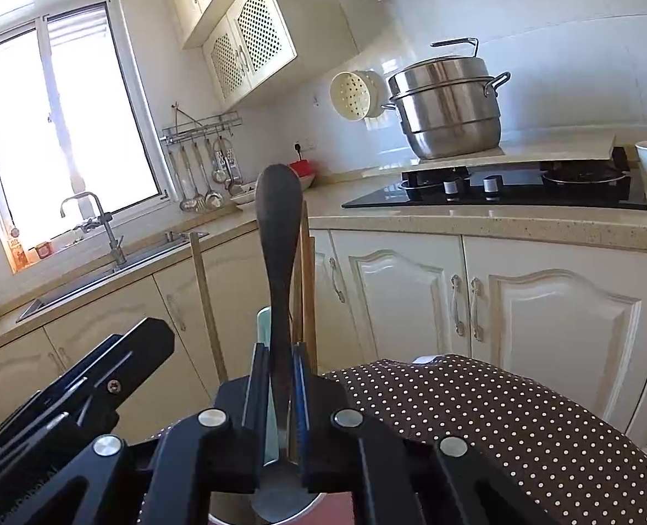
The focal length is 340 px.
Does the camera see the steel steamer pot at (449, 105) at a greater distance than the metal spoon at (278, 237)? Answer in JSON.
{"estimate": true}
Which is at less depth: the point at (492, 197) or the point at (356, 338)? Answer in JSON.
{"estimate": "point at (492, 197)"}
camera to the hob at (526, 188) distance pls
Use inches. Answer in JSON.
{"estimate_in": 24.7}
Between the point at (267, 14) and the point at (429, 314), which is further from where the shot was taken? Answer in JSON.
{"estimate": "point at (267, 14)"}
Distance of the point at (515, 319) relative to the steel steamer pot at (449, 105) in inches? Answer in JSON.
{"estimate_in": 19.7}
